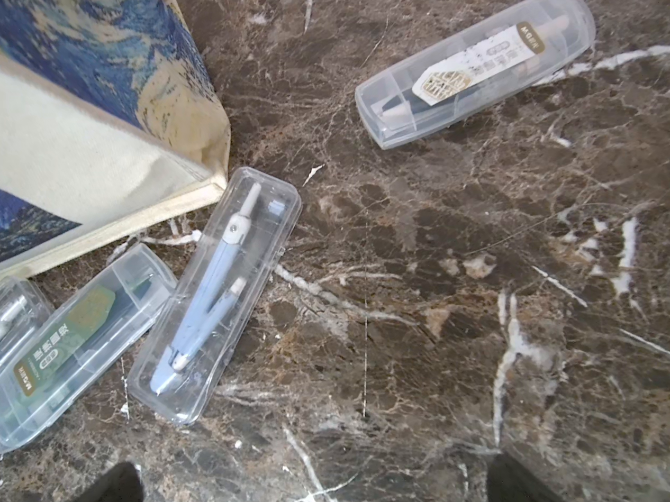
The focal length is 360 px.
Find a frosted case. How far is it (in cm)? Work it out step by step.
Position in the image: (110, 311)
Edge pixels: (45, 323), (98, 376)
Span in pixels = sqrt((98 - 45)^2 + (376 - 323)^2) = 75 px
Real span: about 4.3 cm
Distance from the camera = focal length * real span / span in pixels = 360 * 4.3 / 75 = 20.6 cm
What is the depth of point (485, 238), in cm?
19.5
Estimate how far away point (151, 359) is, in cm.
20.4
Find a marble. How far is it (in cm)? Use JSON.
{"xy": [562, 265], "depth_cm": 18.5}
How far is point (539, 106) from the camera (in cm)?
20.7
